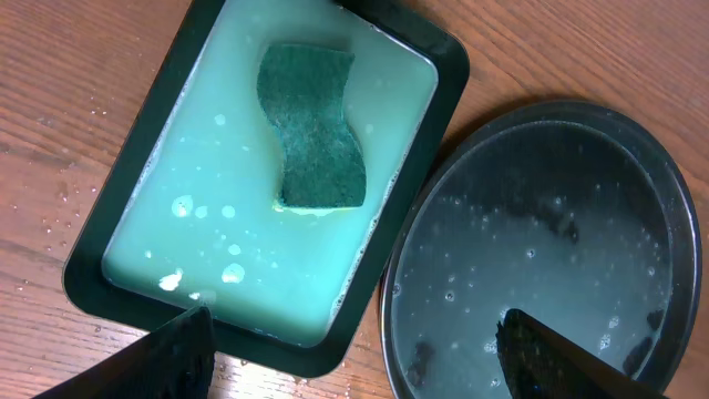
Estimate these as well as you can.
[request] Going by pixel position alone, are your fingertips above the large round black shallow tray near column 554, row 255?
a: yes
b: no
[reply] b
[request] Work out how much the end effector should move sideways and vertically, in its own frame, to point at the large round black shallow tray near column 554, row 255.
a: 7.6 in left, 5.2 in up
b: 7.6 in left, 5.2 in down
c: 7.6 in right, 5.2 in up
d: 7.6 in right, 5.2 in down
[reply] d
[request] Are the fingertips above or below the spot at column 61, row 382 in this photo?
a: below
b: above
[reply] b
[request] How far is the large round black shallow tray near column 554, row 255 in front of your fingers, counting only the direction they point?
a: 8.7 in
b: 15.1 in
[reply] a
